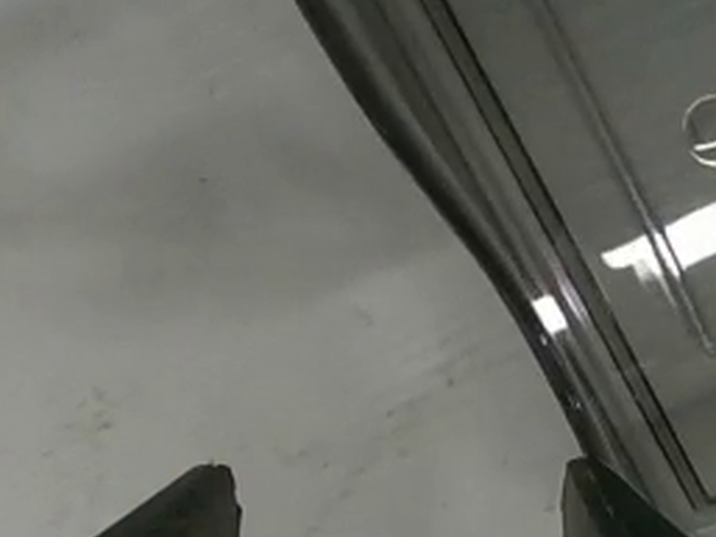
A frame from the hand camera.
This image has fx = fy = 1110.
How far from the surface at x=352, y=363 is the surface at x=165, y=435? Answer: About 3.8 centimetres.
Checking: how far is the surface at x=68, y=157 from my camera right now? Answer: About 18.4 centimetres from the camera.
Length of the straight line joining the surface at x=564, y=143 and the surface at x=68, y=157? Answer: Around 8.1 centimetres.
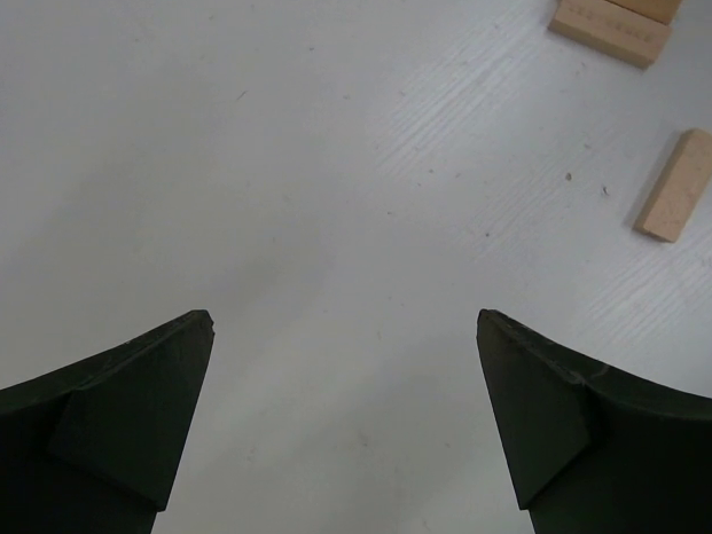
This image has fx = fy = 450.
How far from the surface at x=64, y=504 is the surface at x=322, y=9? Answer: About 35.2 centimetres.
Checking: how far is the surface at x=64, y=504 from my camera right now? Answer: About 7.8 centimetres from the camera.
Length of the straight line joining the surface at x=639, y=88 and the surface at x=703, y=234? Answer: Around 11.3 centimetres.
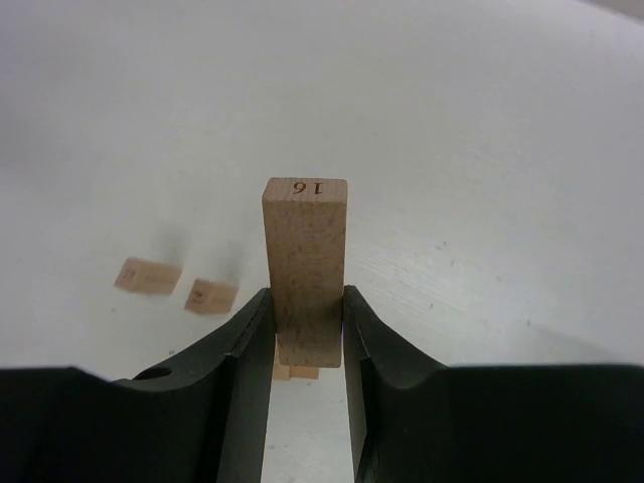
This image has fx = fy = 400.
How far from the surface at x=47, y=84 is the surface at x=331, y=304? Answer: About 44.4 centimetres.
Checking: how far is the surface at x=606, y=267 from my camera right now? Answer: About 35.5 centimetres from the camera.
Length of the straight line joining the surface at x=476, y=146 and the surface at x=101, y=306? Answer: Around 38.9 centimetres.
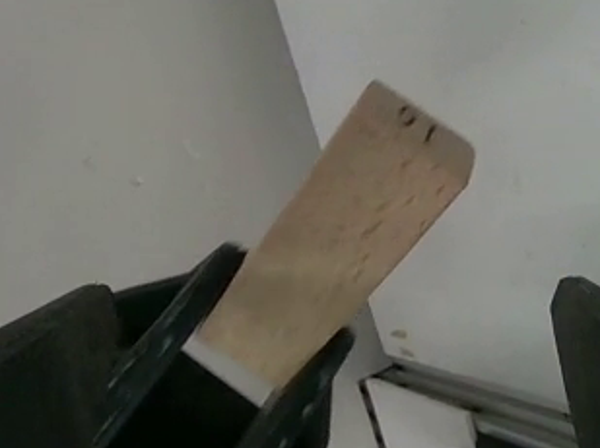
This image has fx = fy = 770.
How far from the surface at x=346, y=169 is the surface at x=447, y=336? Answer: About 52.2 centimetres.
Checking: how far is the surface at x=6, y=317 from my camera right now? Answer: About 70.3 centimetres from the camera.
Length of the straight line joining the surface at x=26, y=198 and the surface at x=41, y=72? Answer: Around 11.8 centimetres.
